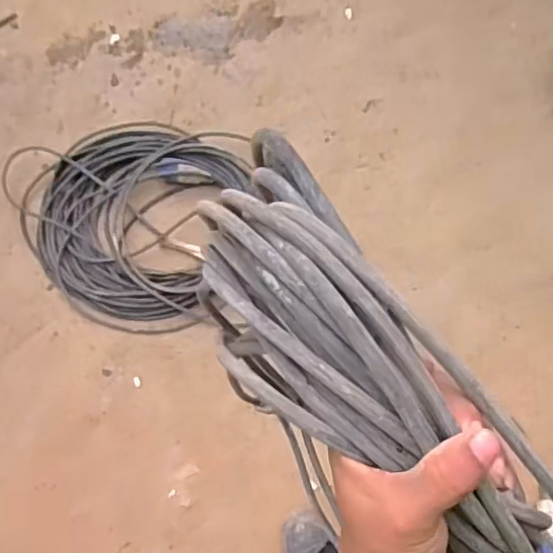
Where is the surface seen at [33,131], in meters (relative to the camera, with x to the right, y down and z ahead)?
(-0.550, -0.308, 1.566)

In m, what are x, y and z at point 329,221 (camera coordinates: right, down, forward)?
(0.027, -0.023, 0.319)

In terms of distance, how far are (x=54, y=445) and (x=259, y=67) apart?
0.98 metres

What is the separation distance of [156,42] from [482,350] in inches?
40.30

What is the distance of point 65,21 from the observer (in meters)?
1.64

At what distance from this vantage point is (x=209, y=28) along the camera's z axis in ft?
5.26

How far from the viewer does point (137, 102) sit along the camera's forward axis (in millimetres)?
1568

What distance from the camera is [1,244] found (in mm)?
1514

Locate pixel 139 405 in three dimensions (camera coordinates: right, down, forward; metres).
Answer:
(-0.306, 0.299, 1.397)

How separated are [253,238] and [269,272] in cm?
2.4

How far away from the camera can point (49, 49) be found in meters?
1.63

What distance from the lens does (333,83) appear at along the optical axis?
155.6cm

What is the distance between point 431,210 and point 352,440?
1.18 metres

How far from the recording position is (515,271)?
1.34m

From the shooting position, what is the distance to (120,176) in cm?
150.5

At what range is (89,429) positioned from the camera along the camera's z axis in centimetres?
139.6

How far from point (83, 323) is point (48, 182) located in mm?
325
